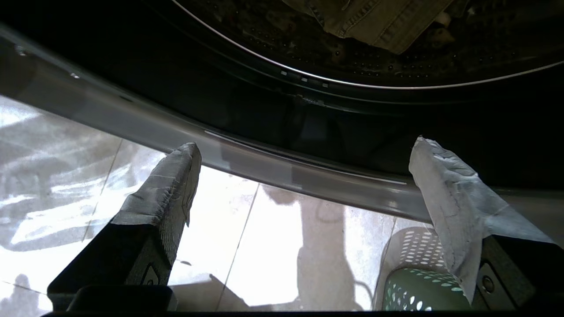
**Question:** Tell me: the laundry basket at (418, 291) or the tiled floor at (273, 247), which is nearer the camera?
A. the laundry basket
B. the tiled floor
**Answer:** A

